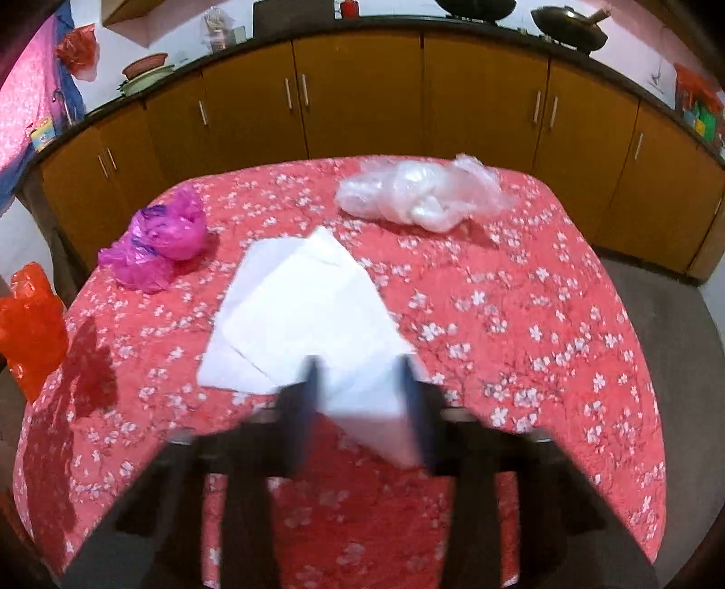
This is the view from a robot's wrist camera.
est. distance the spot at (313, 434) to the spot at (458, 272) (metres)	0.136
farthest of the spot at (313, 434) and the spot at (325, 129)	spot at (325, 129)
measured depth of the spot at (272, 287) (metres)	0.159
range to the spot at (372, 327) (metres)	0.147
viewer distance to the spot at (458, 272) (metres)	0.182
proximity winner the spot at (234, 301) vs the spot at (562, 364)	spot at (562, 364)
